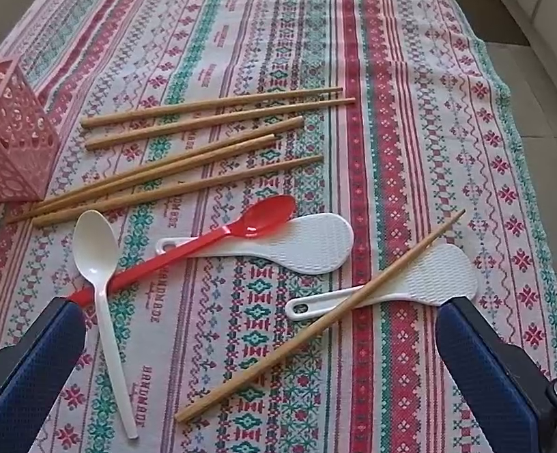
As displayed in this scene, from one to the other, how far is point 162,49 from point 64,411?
367 millimetres

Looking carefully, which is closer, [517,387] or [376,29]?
[517,387]

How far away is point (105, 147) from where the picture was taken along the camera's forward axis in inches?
13.46

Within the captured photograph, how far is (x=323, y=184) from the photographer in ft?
1.044

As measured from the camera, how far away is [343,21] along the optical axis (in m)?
0.420

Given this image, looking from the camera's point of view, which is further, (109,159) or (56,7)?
(56,7)

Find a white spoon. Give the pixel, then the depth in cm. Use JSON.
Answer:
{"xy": [102, 287], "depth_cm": 27.0}

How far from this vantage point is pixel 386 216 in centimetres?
30.5

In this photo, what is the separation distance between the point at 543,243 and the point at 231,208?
25.1 centimetres

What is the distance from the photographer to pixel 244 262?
29.1 centimetres

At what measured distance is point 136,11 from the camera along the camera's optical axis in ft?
1.489

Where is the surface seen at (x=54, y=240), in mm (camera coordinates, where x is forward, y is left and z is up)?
(300, 178, -14)

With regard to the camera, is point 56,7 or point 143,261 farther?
point 56,7

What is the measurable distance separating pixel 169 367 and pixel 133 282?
0.066 meters

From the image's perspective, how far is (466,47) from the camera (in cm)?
40.3

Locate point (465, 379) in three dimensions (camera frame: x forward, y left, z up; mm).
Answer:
(96, -48, -40)

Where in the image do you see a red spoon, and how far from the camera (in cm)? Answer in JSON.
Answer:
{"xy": [222, 235], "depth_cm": 29.1}

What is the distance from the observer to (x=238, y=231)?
0.970 ft

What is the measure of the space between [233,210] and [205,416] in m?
0.150
